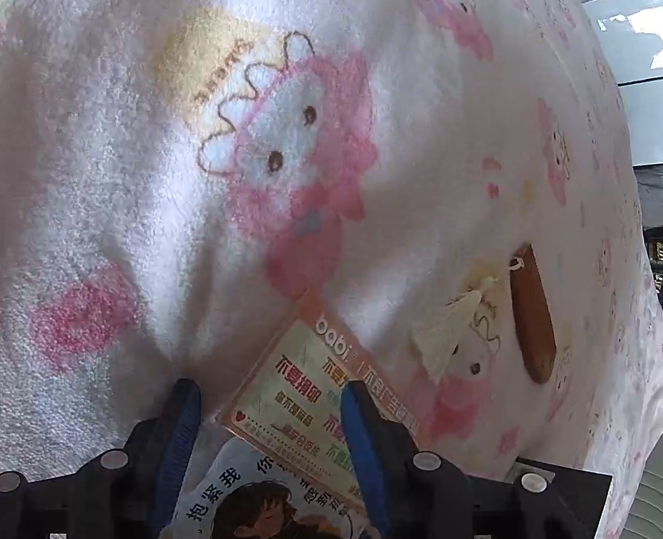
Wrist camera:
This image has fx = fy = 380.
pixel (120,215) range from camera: 8.4 cm.
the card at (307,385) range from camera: 12.4 cm.
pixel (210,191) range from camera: 9.9 cm.
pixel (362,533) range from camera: 14.5 cm.
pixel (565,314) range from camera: 29.3 cm.
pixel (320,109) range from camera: 12.0 cm.
